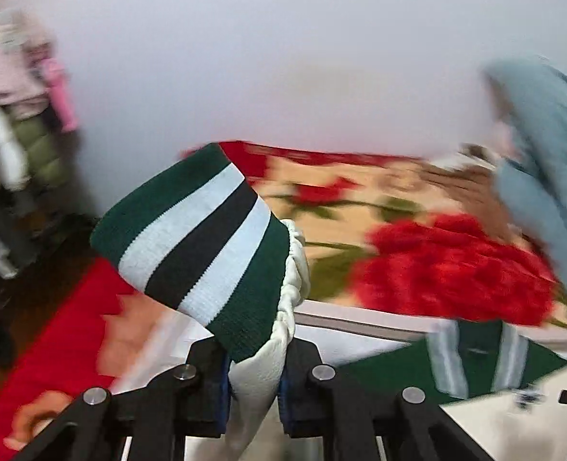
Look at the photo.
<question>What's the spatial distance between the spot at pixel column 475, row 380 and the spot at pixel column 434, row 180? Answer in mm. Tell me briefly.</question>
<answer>Roughly 626 millimeters.</answer>
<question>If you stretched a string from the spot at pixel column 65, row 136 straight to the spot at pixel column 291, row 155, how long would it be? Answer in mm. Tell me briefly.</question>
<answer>Around 1259 millimeters, point to point.</answer>
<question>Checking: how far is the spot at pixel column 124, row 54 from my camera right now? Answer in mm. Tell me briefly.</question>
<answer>Estimated at 947 millimeters.</answer>
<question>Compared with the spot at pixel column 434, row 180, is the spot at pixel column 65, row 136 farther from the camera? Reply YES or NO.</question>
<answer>YES</answer>
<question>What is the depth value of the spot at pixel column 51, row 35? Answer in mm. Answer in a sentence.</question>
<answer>I'd say 890 millimeters.</answer>
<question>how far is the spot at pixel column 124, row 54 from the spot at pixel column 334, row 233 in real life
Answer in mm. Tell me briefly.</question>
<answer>Somewhere around 1114 millimeters.</answer>
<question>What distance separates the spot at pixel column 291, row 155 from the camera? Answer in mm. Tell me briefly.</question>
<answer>Looks like 1019 millimeters.</answer>
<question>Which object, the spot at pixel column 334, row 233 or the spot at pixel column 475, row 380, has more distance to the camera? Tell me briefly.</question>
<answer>The spot at pixel column 334, row 233.</answer>
